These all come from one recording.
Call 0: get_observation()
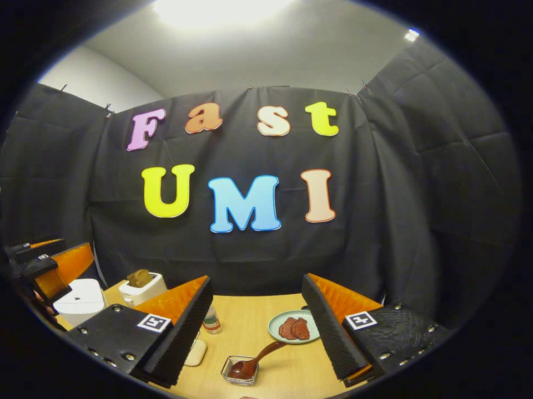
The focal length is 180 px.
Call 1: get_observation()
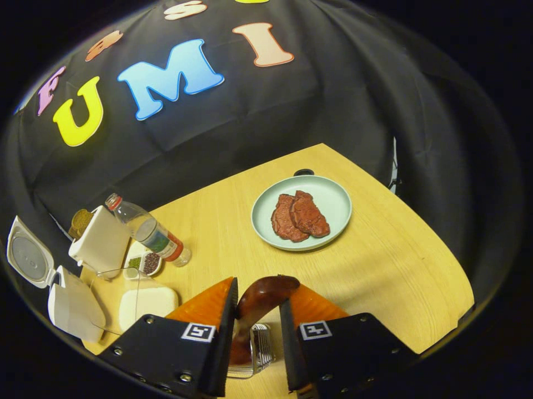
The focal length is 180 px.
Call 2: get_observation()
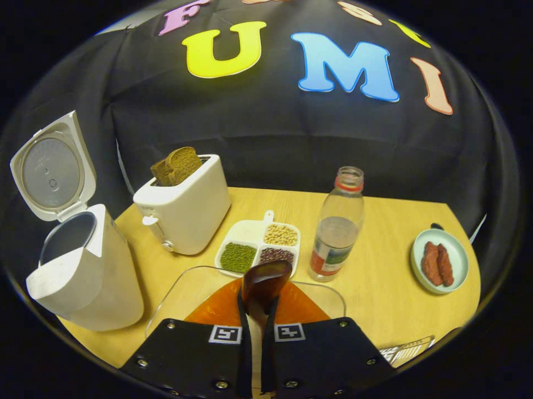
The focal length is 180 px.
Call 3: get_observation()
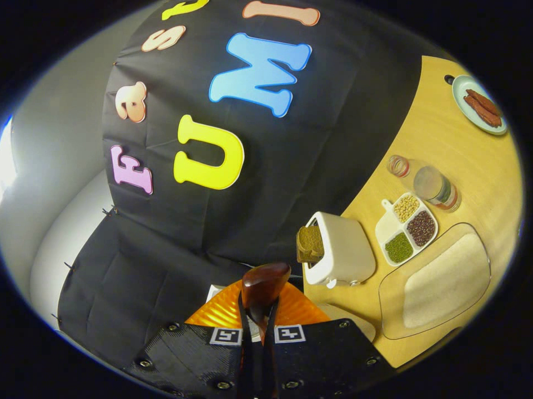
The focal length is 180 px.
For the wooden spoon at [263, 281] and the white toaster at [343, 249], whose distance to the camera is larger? The white toaster
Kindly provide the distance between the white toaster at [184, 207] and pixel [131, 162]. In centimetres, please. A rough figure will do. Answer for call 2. 63 cm
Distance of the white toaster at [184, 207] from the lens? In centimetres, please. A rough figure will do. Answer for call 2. 31 cm
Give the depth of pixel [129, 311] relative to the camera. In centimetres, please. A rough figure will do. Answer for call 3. 63 cm
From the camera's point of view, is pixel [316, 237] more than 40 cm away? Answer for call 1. No
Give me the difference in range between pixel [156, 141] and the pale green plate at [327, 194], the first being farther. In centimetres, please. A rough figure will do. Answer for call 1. 19 cm
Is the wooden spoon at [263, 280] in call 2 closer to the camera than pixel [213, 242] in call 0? Yes
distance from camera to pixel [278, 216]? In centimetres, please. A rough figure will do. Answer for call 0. 93 cm
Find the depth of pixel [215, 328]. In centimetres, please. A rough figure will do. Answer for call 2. 6 cm
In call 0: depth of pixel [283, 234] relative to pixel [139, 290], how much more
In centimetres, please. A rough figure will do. 45 cm
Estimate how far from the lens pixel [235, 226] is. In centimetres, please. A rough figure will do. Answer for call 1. 41 cm
